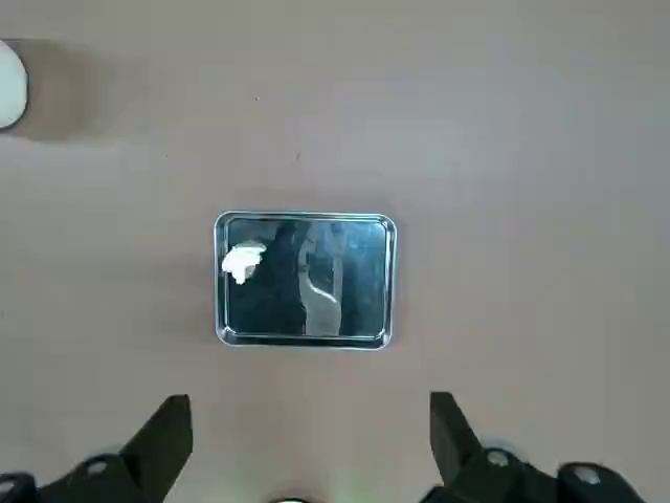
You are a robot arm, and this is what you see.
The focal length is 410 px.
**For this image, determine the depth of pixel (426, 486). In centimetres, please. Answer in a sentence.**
The depth of pixel (426, 486) is 65.9 cm.

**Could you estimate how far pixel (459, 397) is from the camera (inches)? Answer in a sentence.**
The distance from the camera to pixel (459, 397) is 25.0 in.

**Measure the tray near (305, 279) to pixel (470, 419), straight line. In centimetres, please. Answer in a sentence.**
The distance from the tray near (305, 279) to pixel (470, 419) is 34.6 cm.

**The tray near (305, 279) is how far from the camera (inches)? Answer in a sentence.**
From where the picture was taken, the tray near (305, 279) is about 24.0 in away.

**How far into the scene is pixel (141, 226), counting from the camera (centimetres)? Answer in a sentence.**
Pixel (141, 226) is at a depth of 60.6 cm.

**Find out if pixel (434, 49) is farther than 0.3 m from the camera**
yes

